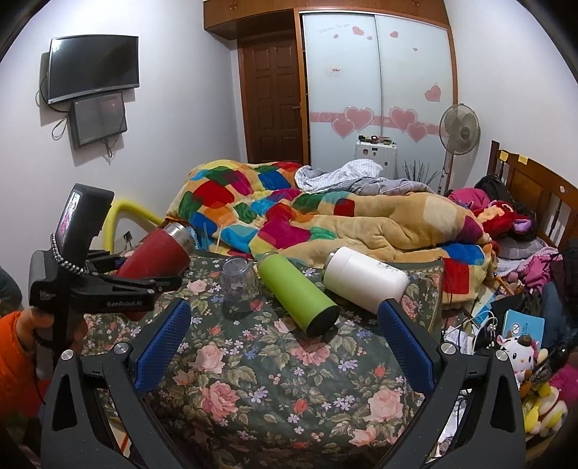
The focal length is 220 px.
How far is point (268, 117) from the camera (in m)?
2.578
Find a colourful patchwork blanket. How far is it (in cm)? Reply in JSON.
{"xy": [289, 220], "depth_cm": 78.7}
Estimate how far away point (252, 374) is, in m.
0.284
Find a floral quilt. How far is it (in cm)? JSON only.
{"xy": [275, 379], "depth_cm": 27.7}
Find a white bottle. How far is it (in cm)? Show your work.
Pixel: (365, 278)
Endpoints: (352, 303), (373, 258)
Size in the image = sqrt((373 - 352)**2 + (303 - 258)**2) = 50 px
Real size ~ 8.0 cm
Depth = focal length * real size / size in the image = 220 * 8.0 / 50 = 35.2 cm
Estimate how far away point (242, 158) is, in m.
2.978
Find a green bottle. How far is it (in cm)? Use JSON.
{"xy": [300, 292], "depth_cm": 33.8}
